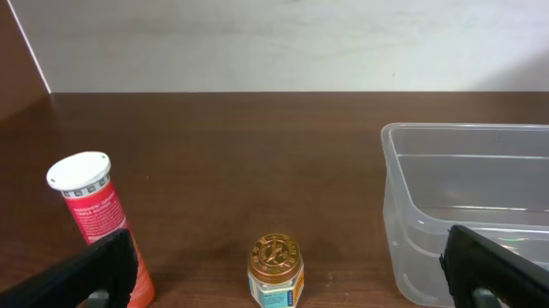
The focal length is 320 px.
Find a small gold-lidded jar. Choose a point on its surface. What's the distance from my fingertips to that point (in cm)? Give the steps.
Where the fingertips would meet: pixel (290, 244), depth ≈ 9.5 cm
Small gold-lidded jar: pixel (274, 269), depth ≈ 23.3 cm
Forward = object depth − fingertip depth = 23.3 − 9.5 = 13.8 cm
Right of the fingertips ≈ -1.3 cm
Down from the fingertips ≈ 6.7 cm
Distance = √(forward² + right² + down²) = √(13.8² + (-1.3)² + 6.7²) = 15.4 cm
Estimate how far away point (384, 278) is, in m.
0.279
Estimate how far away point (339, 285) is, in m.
0.275
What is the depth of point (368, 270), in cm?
28.6
